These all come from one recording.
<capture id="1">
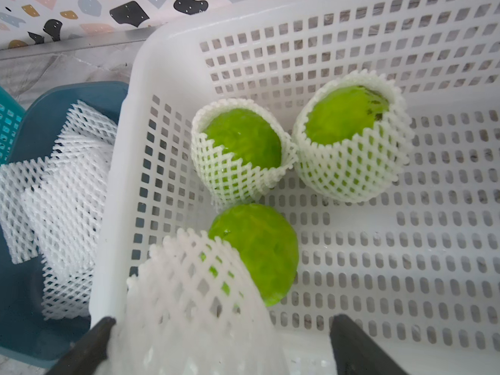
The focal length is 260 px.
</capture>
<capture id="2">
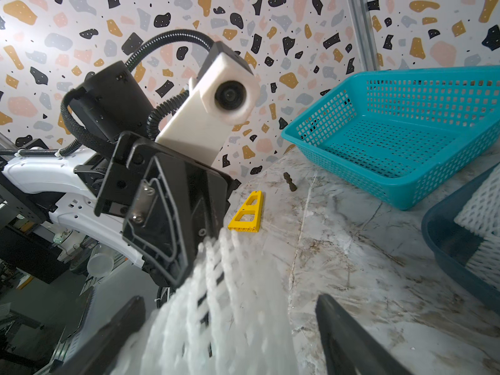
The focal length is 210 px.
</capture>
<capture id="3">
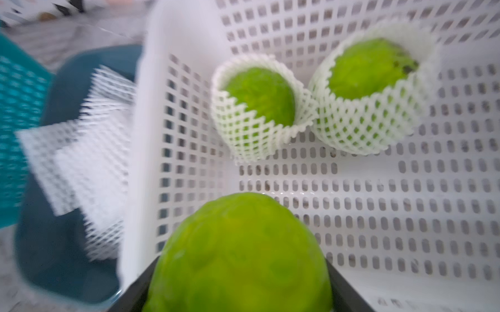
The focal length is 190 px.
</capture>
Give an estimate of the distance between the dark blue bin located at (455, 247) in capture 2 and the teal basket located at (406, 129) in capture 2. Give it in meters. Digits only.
0.288

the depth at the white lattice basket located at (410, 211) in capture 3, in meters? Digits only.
0.172

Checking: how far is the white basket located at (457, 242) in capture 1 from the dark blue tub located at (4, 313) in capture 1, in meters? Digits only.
0.407

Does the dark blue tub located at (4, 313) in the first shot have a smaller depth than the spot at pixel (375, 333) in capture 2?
Yep

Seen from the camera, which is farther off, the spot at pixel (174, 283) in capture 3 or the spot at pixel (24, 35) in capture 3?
spot at pixel (24, 35) in capture 3

